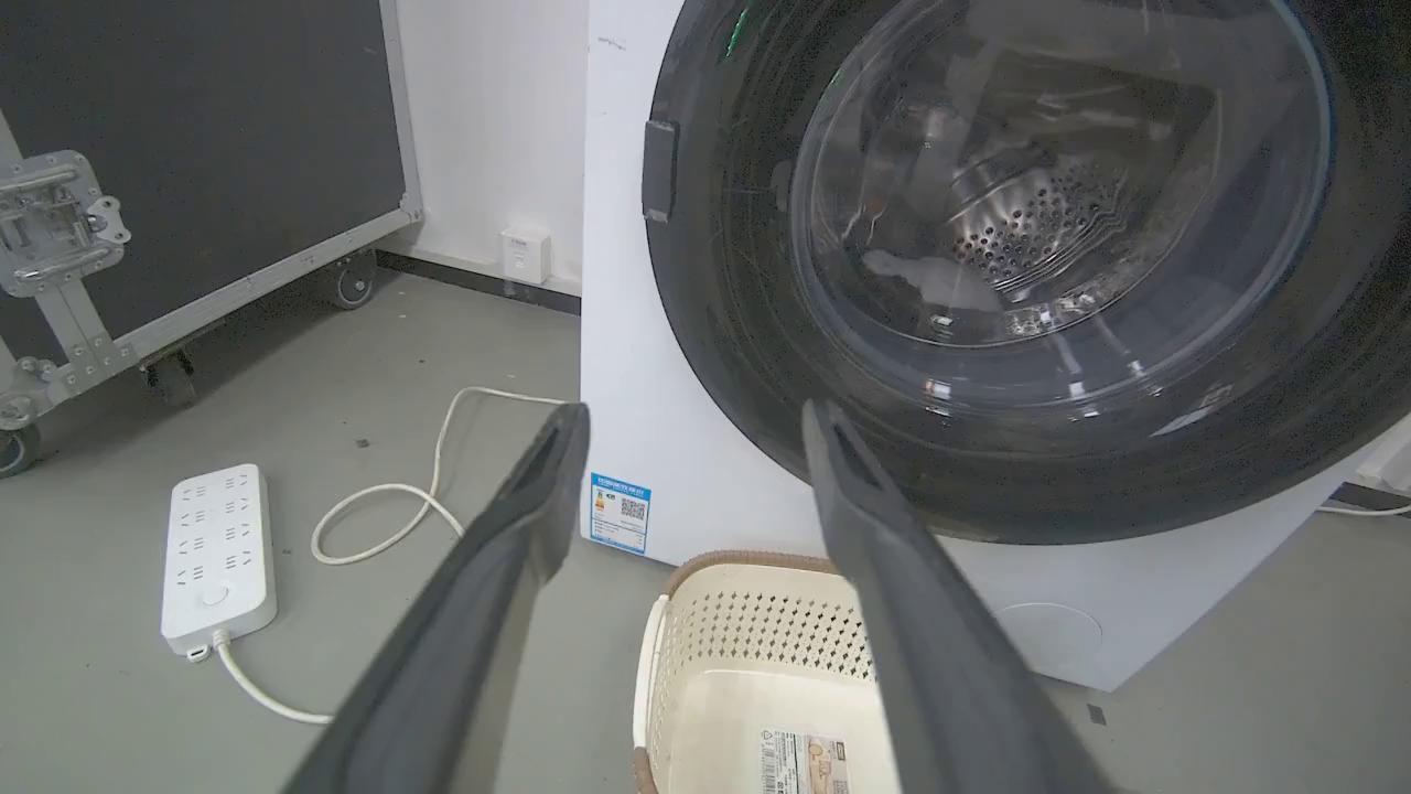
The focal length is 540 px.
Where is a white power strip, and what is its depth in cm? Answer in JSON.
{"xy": [217, 582], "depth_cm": 54.3}
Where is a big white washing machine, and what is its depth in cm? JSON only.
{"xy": [1011, 222], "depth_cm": 37.2}
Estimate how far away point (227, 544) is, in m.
0.582
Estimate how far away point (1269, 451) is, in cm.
32.1
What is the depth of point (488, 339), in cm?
104.1
